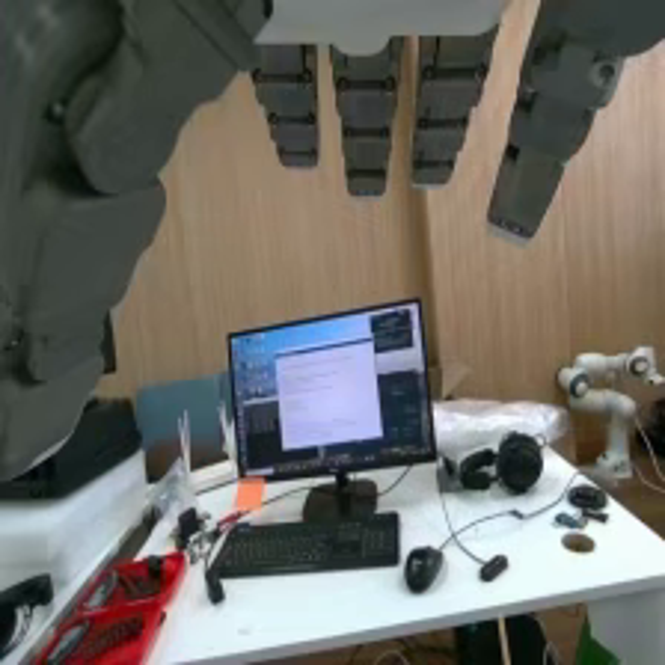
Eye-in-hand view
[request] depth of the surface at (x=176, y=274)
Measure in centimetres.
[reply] About 275.3 centimetres from the camera.
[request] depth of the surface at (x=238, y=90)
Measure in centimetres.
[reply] About 263.5 centimetres from the camera.
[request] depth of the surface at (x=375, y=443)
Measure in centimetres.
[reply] About 105.4 centimetres from the camera.
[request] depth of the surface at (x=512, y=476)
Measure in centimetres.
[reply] About 99.3 centimetres from the camera.
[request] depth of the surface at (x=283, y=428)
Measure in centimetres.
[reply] About 109.5 centimetres from the camera.
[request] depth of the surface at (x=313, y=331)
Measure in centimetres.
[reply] About 109.1 centimetres from the camera.
